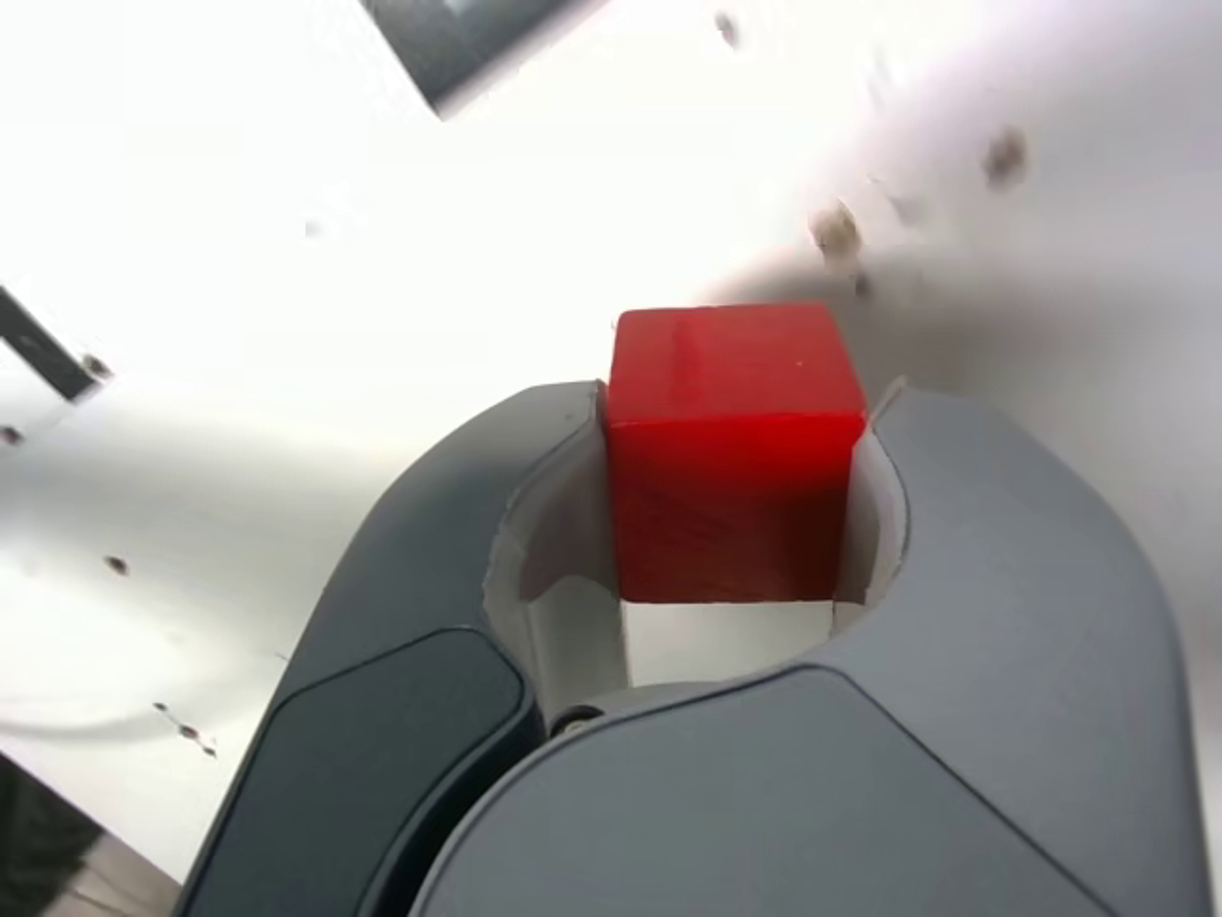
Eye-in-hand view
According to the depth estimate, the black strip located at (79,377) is 267 mm from the camera.
